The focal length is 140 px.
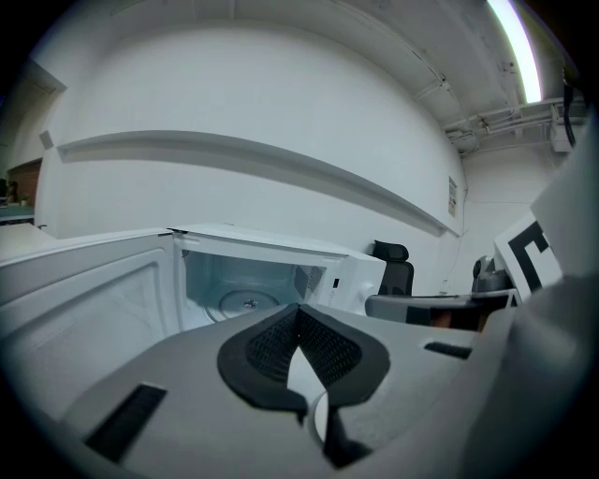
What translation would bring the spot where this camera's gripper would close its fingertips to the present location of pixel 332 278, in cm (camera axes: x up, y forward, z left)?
(-3.4, 18.5, -6.5)

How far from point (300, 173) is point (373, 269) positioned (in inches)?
33.22

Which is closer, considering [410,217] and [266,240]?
[266,240]

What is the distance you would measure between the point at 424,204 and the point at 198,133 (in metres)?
2.00

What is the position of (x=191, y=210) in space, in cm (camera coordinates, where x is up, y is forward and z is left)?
(17.0, 75.8, 67.7)

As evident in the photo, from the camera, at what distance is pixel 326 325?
0.07m

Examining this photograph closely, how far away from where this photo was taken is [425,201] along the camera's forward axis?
118.5 cm

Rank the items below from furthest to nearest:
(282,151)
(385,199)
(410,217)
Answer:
(410,217) → (385,199) → (282,151)

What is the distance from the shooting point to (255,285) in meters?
0.50

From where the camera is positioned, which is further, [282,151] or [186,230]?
[282,151]

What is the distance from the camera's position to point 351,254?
0.980ft

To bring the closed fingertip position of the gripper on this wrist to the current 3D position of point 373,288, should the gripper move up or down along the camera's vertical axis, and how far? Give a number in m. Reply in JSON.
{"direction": "down", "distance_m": 0.057}

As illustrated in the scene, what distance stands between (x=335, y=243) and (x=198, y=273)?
36.19 inches

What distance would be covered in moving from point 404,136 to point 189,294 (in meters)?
1.90

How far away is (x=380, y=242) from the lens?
3.709ft

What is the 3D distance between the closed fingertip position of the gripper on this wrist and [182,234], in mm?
228

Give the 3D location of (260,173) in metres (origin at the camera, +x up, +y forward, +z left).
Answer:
(0.419, 0.857, 0.249)

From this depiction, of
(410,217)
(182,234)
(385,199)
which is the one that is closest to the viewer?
(182,234)

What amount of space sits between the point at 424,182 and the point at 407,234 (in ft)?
1.95

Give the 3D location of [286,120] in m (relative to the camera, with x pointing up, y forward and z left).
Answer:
(0.715, 0.711, 0.073)

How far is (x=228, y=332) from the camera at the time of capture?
0.06m

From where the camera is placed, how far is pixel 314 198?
0.98 metres

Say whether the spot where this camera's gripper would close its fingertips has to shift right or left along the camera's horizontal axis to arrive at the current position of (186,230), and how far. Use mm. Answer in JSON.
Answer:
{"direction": "left", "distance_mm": 195}

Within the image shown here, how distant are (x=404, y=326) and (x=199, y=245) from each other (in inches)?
10.73

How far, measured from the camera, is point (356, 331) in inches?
2.58

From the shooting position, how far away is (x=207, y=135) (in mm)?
620

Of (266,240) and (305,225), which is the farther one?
(305,225)
